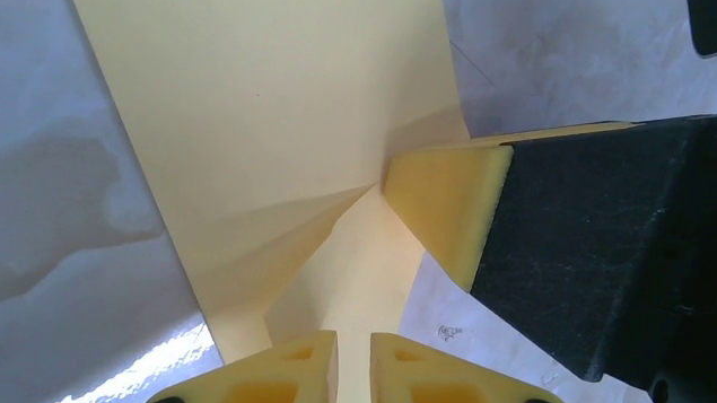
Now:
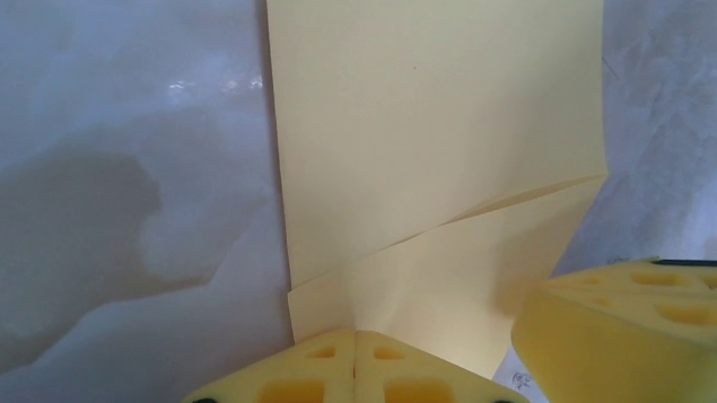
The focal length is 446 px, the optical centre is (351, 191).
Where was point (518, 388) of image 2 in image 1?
[445, 340]
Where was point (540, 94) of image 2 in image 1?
[437, 87]
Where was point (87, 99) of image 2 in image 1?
[61, 97]
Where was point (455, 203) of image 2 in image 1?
[367, 177]
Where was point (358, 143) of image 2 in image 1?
[277, 128]
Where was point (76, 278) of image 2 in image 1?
[56, 229]
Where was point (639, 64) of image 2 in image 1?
[531, 61]
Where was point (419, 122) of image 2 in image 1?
[329, 111]
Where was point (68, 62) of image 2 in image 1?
[46, 70]
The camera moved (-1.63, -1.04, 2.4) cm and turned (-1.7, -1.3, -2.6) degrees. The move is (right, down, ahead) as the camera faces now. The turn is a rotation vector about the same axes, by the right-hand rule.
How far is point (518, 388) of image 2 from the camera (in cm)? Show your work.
Same point in image 1: (445, 340)
Lens distortion: small
With the camera's turn undone = (445, 340) rotated by (1.7, 1.3, 2.6) degrees = (448, 330)
Disparity in x = 448 - 518 = -70 px
Pixels from centre = 448 - 351 = 97 px
Depth = (focal length * move right - pixels from centre * move ahead) / disparity = (446 * (-1.63) - 97 * 2.4) / (-70) = (-726.98 - 232.8) / (-70) = -959.78 / (-70) = 13.7 cm
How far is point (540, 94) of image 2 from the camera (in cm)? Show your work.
Same point in image 1: (437, 87)
Lens distortion: small
With the camera's turn undone = (437, 87) rotated by (1.7, 1.3, 2.6) degrees = (453, 77)
Disparity in x = 453 - 540 = -87 px
Pixels from centre = 453 - 351 = 102 px
Depth = (focal length * move right - pixels from centre * move ahead) / disparity = (446 * (-1.63) - 102 * 2.4) / (-87) = (-726.98 - 244.8) / (-87) = -971.78 / (-87) = 11.2 cm
